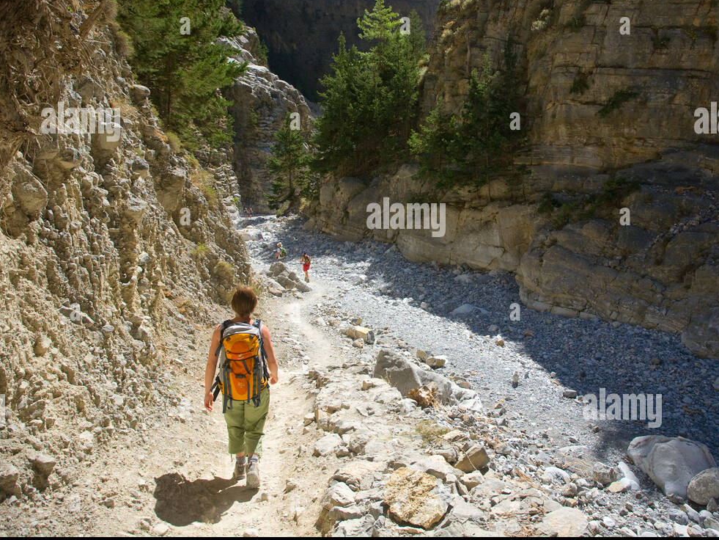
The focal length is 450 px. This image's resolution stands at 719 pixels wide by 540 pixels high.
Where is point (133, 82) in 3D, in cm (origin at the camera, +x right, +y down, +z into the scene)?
(-435, -367, 917)

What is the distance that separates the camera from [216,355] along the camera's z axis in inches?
175

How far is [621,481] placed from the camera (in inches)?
257

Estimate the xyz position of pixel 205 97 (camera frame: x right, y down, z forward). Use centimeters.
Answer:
(-460, -524, 1407)

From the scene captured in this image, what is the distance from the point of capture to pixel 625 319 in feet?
42.2

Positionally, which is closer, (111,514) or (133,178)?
(111,514)

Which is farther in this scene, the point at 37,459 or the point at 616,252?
the point at 616,252

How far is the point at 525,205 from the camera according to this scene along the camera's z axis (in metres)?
17.3

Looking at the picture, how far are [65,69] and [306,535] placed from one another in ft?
16.9

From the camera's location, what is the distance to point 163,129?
36.4 ft

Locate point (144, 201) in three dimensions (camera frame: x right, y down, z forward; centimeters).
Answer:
(-327, -107, 729)

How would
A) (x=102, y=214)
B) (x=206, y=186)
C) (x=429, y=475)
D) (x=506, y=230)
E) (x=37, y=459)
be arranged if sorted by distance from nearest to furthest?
(x=37, y=459)
(x=429, y=475)
(x=102, y=214)
(x=206, y=186)
(x=506, y=230)

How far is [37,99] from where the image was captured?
4535 millimetres

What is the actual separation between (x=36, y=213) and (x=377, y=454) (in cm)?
454

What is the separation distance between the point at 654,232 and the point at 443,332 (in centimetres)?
743

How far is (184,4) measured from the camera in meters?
11.9

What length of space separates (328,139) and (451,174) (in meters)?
10.1

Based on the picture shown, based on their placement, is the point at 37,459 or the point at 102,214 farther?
the point at 102,214

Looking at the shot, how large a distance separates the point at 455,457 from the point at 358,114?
22.5 m

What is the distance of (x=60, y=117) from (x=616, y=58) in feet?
54.1

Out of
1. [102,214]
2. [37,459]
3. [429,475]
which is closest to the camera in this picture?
[37,459]

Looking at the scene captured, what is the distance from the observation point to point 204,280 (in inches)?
395

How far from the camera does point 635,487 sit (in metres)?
6.44
